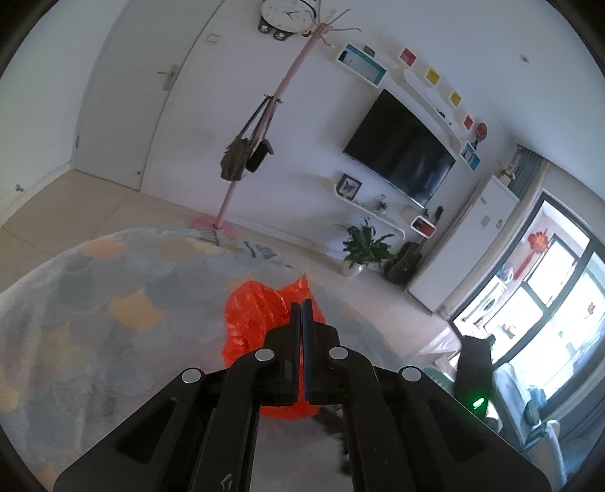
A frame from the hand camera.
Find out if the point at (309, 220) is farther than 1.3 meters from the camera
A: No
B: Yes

B

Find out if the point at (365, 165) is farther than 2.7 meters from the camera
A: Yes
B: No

B

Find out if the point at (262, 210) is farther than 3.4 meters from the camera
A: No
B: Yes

A

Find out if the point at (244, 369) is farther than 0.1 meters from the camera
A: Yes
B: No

B

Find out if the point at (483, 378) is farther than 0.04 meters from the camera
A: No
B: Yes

B

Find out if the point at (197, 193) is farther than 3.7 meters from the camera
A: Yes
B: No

B

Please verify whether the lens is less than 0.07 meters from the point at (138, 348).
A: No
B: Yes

A

